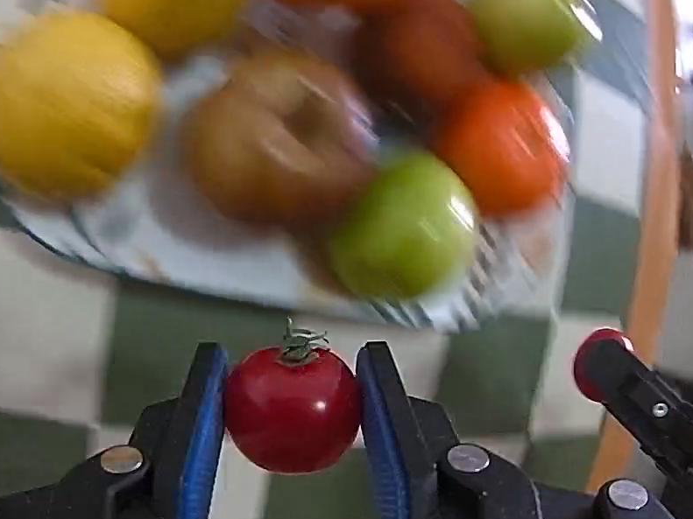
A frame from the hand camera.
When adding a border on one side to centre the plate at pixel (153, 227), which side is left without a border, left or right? right
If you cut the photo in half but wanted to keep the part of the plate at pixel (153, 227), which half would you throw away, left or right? right
